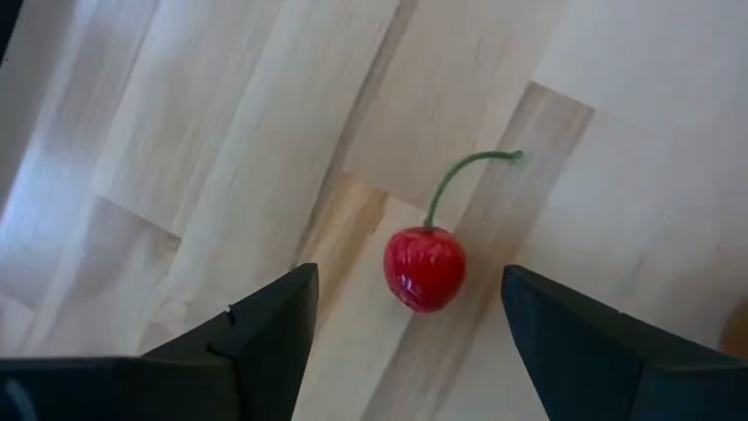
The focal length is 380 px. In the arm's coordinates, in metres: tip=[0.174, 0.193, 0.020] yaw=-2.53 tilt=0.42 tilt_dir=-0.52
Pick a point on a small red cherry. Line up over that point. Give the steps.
Small red cherry: at (423, 268)
Spot straight below the gripper: (415, 275)
Error right in the image ≈ 0.003 m
Error up in the image ≈ 0.002 m
Image right, in the arm's axes = (cos(yaw), sin(yaw)) = (cos(-2.53), sin(-2.53)) = (-0.819, -0.574)
Image up, in the arm's axes = (-sin(yaw), cos(yaw)) = (0.574, -0.819)
Move = error right * image right + error up * image up = 0.003 * (-0.819, -0.574) + 0.002 * (0.574, -0.819) = (-0.001, -0.003) m
Target = tip + move = (0.174, 0.193) + (-0.001, -0.003) = (0.173, 0.190) m
Length of the move = sqrt((-0.001)^2 + (-0.003)^2) = 0.003 m
Already lined up (within 0.02 m)? 0.003 < 0.02, so yes
